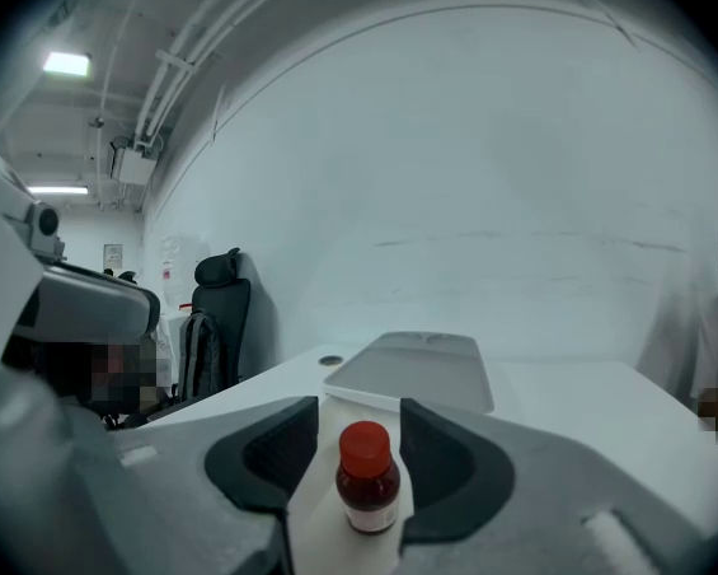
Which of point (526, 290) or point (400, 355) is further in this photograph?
point (526, 290)

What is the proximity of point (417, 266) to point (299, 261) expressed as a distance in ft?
1.359

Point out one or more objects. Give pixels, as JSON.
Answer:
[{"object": "small bottle", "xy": [367, 478]}]

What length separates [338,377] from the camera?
245 mm

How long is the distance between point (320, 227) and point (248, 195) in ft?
1.670

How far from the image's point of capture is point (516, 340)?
0.388 m

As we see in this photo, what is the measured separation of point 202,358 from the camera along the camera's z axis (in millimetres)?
636

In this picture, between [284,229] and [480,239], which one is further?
[284,229]

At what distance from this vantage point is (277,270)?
0.733 metres

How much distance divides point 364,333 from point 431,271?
0.270 m

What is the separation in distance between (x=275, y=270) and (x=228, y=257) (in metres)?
0.258

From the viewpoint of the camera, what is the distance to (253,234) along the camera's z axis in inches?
31.49

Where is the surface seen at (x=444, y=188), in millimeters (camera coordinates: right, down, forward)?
(222, -261, 454)

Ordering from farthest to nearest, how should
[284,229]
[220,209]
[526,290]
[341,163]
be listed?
[220,209] > [284,229] > [341,163] > [526,290]

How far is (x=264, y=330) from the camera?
79.4 cm

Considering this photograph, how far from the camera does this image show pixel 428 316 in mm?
488

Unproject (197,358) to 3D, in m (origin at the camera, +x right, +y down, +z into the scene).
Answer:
(-0.668, 0.281, 0.624)

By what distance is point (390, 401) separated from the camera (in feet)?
0.622
